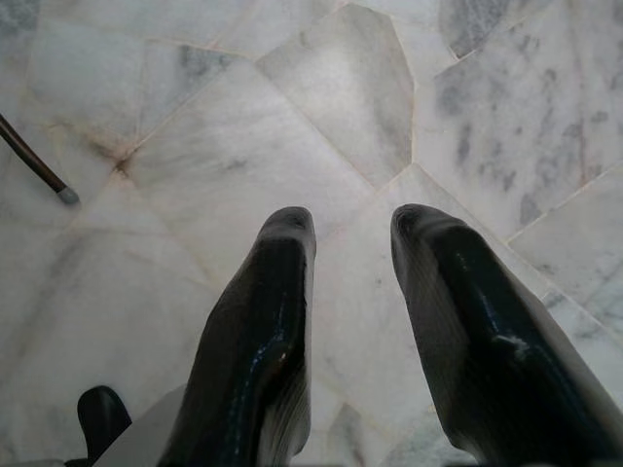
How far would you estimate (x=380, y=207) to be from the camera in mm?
690

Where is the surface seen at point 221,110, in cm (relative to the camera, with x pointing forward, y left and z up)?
(72.5, 15.9, 22.3)

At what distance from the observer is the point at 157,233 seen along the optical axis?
0.700 meters

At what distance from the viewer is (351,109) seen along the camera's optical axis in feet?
2.348

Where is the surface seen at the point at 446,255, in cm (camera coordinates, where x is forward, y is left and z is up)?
(6.7, -2.4, -0.4)

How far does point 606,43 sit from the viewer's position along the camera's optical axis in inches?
28.50

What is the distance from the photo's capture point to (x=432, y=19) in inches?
28.94

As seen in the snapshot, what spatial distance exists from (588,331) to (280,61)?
2.356ft

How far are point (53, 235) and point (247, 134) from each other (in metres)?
0.393

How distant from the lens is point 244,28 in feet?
2.437

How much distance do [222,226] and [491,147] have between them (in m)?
0.500

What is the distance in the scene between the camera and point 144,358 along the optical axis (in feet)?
2.206

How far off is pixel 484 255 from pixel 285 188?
25.32 inches

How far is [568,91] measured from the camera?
28.08 inches

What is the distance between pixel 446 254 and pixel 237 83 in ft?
2.413

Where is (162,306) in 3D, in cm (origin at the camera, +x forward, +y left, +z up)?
(68.2, 25.2, -13.1)

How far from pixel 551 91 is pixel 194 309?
752 millimetres

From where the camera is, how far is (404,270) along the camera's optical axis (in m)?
0.089
